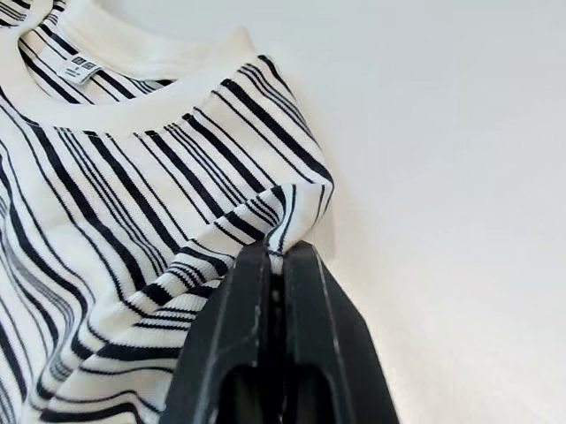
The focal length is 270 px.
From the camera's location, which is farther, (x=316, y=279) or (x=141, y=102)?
(x=141, y=102)

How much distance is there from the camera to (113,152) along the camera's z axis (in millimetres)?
120

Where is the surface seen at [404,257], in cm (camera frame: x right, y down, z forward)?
(4.9, 1.2, 10.8)

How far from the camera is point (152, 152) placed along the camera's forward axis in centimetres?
11.9

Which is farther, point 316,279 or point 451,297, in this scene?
point 451,297

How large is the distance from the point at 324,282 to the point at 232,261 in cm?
3.7

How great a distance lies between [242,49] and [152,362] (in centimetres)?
13.8

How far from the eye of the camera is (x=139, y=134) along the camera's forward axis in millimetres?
123

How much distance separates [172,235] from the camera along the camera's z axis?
4.13 inches

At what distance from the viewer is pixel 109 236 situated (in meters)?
0.104

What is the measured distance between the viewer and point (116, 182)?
113mm

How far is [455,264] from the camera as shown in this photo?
106 millimetres

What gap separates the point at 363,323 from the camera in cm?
6.2

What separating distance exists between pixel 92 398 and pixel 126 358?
12 mm

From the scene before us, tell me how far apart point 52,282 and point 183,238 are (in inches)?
1.87

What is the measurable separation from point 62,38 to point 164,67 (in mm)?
86

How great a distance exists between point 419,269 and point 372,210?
3.0cm

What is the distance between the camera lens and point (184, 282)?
8.7 centimetres

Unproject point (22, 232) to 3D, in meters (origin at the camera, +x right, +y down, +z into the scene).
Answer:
(-0.103, 0.002, 0.106)

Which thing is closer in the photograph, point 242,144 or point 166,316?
point 166,316

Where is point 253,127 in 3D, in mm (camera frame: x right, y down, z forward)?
(-12, -44, 118)
